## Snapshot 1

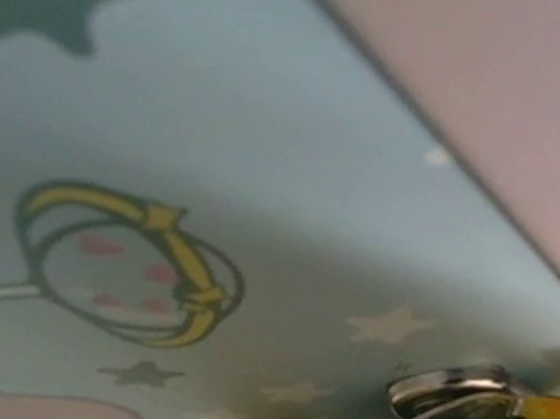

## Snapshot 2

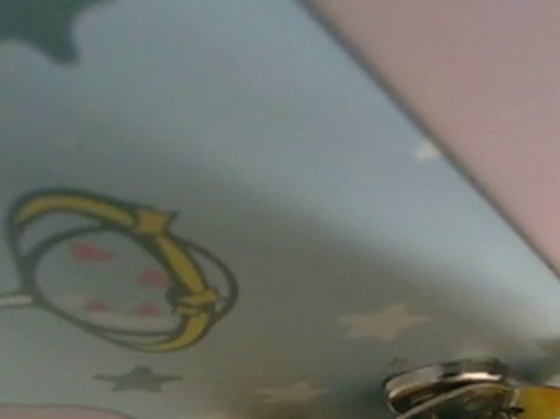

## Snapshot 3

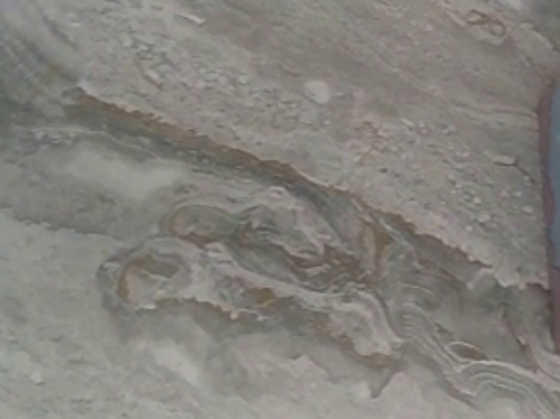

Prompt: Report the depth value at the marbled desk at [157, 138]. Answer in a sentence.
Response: The camera is separated from the marbled desk at [157, 138] by 0.265m.

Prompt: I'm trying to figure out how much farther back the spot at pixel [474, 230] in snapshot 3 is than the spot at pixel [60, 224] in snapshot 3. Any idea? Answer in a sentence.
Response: How much farther the spot at pixel [474, 230] in snapshot 3 is than the spot at pixel [60, 224] in snapshot 3 from the camera: 0.048m.

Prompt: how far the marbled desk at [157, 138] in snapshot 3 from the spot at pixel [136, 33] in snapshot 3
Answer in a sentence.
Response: From the marbled desk at [157, 138] in snapshot 3 to the spot at pixel [136, 33] in snapshot 3 it is 0.040m.

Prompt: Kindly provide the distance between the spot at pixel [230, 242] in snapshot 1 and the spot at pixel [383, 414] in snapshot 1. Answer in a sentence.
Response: The 3D distance between the spot at pixel [230, 242] in snapshot 1 and the spot at pixel [383, 414] in snapshot 1 comes to 0.041m.

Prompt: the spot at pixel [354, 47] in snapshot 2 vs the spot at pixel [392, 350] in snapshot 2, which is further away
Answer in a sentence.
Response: Of the spot at pixel [354, 47] in snapshot 2 and the spot at pixel [392, 350] in snapshot 2, the camera is farther from the spot at pixel [392, 350] in snapshot 2.

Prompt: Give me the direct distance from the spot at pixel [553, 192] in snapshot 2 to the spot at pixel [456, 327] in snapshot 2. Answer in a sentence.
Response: Measured point to point, the spot at pixel [553, 192] in snapshot 2 and the spot at pixel [456, 327] in snapshot 2 are 0.022m apart.

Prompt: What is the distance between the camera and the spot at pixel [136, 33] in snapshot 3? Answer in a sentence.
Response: The range from the camera to the spot at pixel [136, 33] in snapshot 3 is 0.275m.

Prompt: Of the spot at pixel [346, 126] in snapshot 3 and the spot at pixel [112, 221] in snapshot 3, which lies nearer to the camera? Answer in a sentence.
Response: Of the spot at pixel [346, 126] in snapshot 3 and the spot at pixel [112, 221] in snapshot 3, nearest the camera position is the spot at pixel [112, 221] in snapshot 3.

